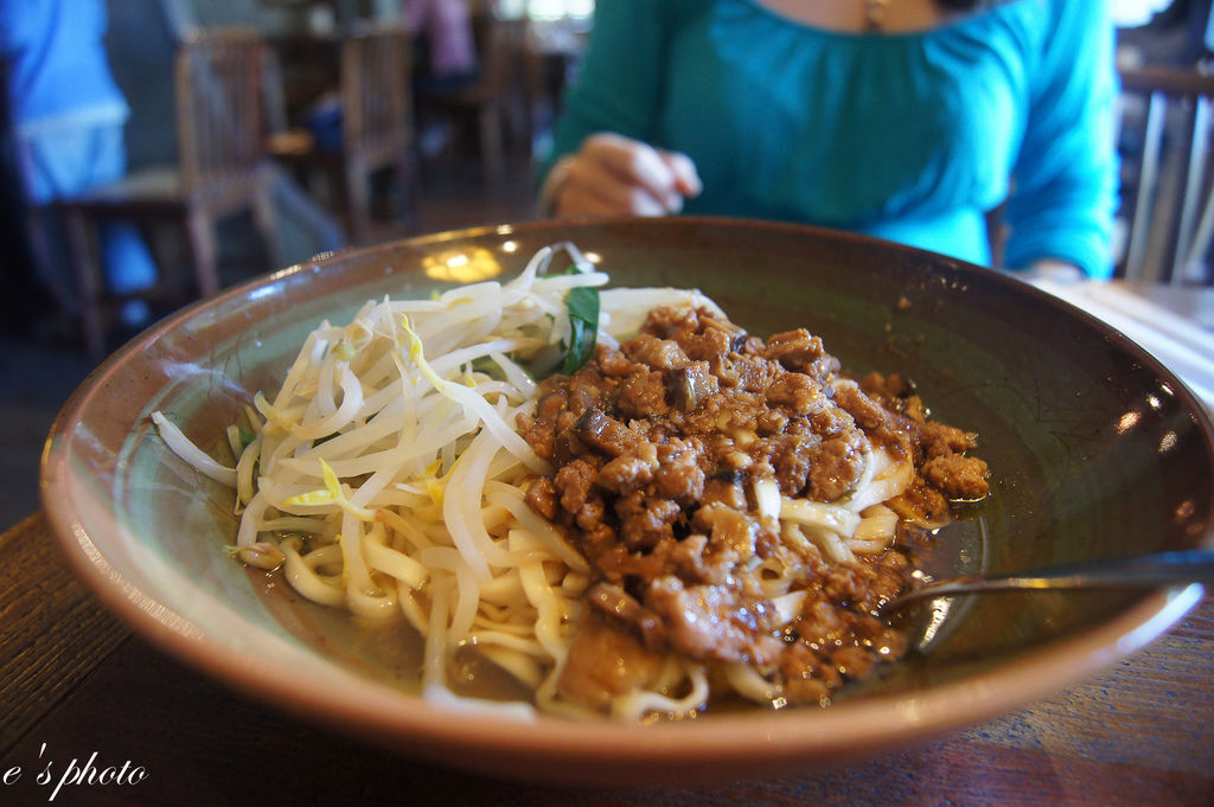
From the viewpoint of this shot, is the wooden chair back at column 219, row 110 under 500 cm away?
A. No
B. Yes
B
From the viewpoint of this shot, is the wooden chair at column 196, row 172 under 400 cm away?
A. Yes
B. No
A
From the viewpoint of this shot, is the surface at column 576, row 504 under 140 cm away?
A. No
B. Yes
B
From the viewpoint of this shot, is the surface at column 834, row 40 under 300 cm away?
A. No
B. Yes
B
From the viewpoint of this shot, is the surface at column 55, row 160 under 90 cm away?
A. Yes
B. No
B
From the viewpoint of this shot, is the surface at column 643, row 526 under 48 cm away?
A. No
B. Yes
A
